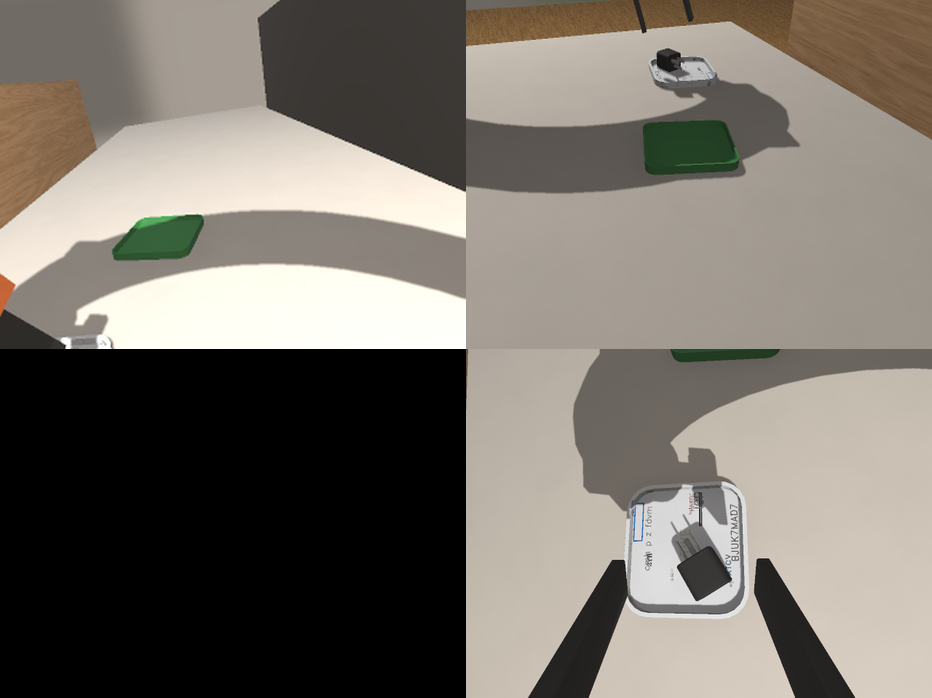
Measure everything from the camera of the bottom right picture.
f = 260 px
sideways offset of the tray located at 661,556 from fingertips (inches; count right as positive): -1.0
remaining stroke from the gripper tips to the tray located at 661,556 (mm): 79
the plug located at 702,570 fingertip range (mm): 44
